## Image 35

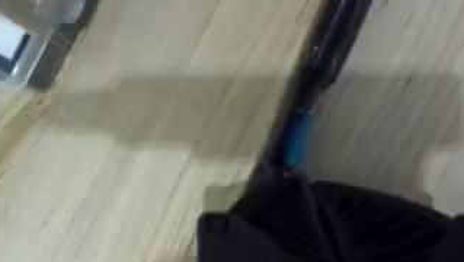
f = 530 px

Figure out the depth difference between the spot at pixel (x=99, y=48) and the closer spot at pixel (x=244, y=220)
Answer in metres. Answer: 0.057 meters, approximately.
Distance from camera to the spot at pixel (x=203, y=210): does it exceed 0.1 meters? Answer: yes
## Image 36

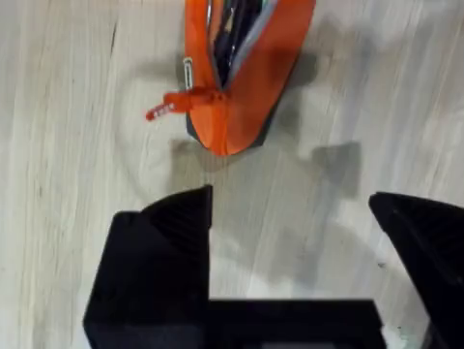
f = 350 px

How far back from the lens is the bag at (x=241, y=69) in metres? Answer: About 0.258 meters from the camera.
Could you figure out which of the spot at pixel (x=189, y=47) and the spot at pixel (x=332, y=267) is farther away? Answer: The spot at pixel (x=332, y=267) is more distant.
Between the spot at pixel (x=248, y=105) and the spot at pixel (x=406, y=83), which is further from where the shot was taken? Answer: The spot at pixel (x=406, y=83) is farther.
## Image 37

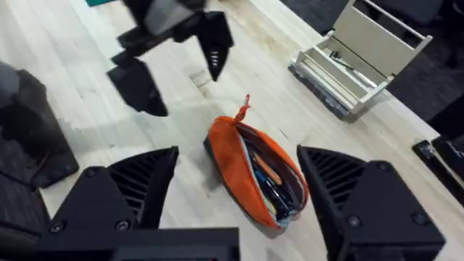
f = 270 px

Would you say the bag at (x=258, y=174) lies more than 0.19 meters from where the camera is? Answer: yes
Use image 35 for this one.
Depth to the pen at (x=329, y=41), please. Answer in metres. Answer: Depth: 0.207 meters.
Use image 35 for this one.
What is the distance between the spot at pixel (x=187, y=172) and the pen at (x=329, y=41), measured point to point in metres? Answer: They're about 0.074 meters apart.
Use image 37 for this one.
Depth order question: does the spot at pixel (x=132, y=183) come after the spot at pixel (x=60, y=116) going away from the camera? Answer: no
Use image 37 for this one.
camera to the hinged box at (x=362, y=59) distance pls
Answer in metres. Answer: Its depth is about 0.616 meters.
